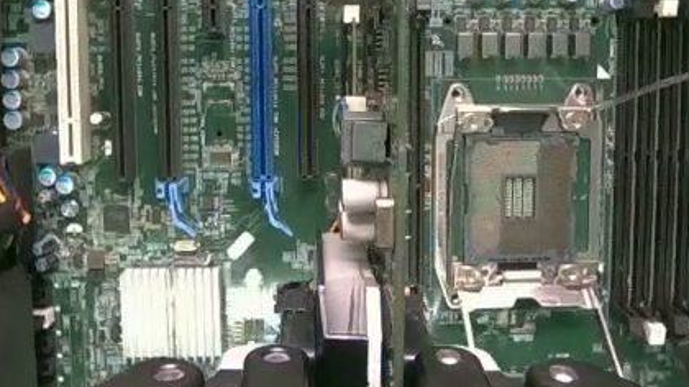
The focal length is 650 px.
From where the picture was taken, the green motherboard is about 30.7 cm away.
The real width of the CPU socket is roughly 8.1 cm.
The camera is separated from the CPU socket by 31.1 cm.
